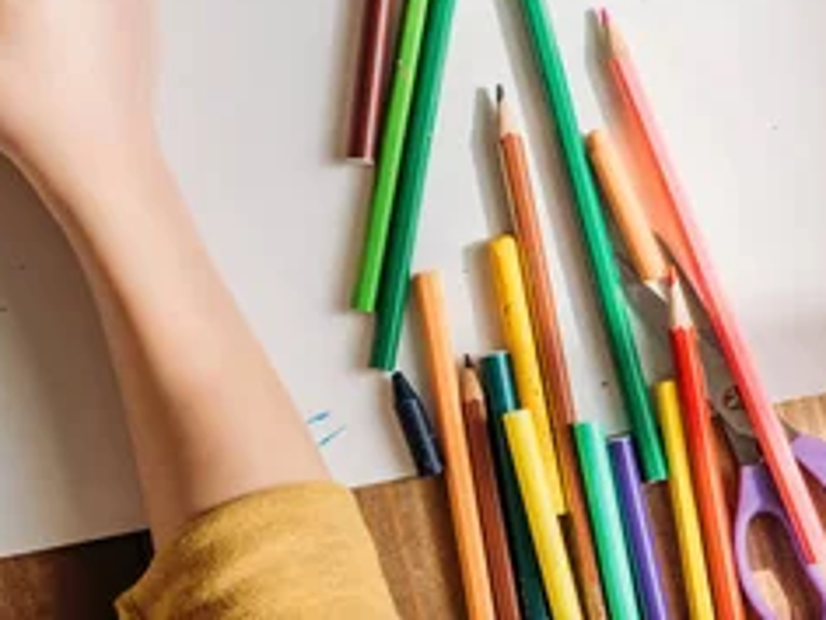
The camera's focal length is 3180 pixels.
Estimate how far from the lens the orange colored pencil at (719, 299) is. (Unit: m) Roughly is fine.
~0.93 metres.
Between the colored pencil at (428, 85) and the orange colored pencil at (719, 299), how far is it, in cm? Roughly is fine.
~10 centimetres.
